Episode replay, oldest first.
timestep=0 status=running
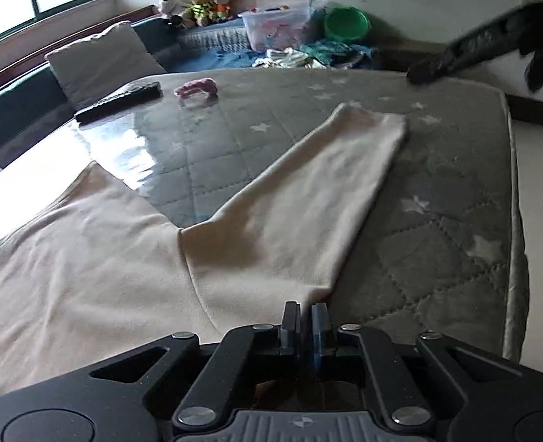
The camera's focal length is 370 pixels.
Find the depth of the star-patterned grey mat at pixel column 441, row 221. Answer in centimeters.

Estimated at 22.3 centimeters.

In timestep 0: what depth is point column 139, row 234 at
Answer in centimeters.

Maybe 26.3 centimeters.

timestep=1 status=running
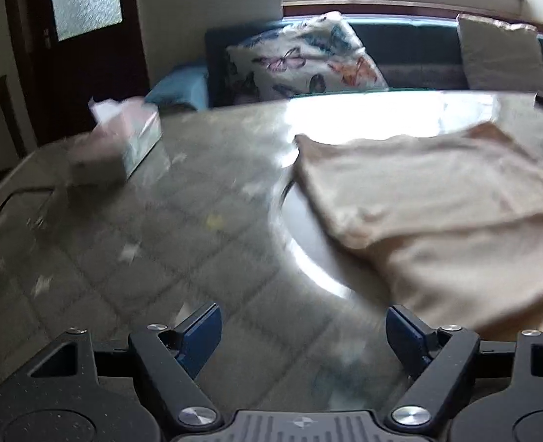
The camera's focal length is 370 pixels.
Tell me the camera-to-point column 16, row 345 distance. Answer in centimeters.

I'd say 21.5 centimeters.

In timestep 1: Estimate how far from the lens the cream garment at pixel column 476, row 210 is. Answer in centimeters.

Looks like 29.3 centimeters.

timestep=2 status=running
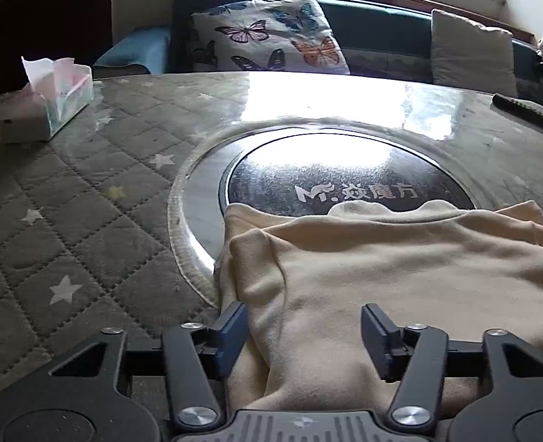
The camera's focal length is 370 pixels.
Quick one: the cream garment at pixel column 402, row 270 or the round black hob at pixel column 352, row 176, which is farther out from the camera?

The more distant is the round black hob.

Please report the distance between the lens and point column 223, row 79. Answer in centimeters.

Approximately 52.0 centimeters.

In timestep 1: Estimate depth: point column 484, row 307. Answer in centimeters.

Roughly 18.2 centimeters from the viewpoint.

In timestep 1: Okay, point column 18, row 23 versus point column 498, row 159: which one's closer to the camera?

I'd say point column 498, row 159.

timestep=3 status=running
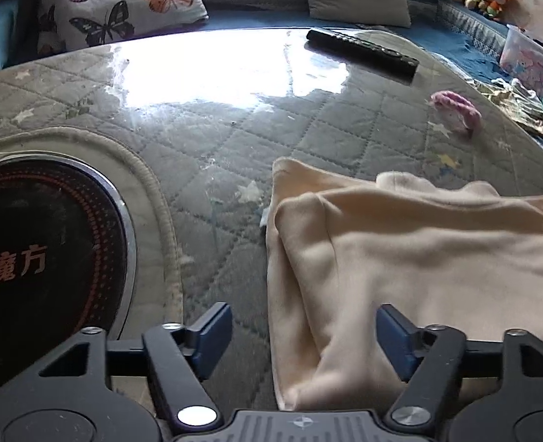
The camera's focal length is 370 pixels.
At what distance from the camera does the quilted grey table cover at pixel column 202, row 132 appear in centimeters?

Looks like 30.5 centimeters.

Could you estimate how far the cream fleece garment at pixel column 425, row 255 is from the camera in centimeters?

Roughly 21.1 centimeters.

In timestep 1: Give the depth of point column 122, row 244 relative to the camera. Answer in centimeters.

Estimated at 30.6 centimeters.

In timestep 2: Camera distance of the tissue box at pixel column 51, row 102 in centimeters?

Somewhere near 34.3 centimeters.

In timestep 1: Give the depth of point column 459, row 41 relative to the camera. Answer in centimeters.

168.2 centimeters.

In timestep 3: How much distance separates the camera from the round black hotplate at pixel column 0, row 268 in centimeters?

That's 19.7 centimeters.

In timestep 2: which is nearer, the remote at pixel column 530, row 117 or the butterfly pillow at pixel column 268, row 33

Closer: the remote

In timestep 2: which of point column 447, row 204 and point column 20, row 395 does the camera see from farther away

The farther one is point column 447, row 204.

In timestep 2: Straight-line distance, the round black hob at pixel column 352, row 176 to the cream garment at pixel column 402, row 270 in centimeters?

Estimated: 13.4 centimeters.

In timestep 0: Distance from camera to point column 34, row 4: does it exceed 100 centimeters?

yes

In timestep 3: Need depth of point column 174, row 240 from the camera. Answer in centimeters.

That's 22.7 centimeters.

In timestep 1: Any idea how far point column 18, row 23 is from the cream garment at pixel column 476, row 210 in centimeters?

approx 245.0 centimeters

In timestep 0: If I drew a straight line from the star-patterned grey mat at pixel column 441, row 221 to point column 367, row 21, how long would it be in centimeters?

The distance is about 175.8 centimeters.

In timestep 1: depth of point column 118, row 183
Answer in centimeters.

Looks like 40.3 centimeters.

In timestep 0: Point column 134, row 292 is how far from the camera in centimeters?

About 21.6 centimeters.

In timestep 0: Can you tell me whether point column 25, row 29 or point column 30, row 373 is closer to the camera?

It looks like point column 30, row 373 is nearer.

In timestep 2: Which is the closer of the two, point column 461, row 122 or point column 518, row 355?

Point column 518, row 355 is closer.

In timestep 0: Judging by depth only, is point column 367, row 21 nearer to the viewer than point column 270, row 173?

no

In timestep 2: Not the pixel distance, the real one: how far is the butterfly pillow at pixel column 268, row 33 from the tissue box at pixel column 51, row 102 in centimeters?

It comes to 126.9 centimeters.

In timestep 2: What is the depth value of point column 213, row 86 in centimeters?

The camera is 49.8 centimeters from point column 213, row 86.

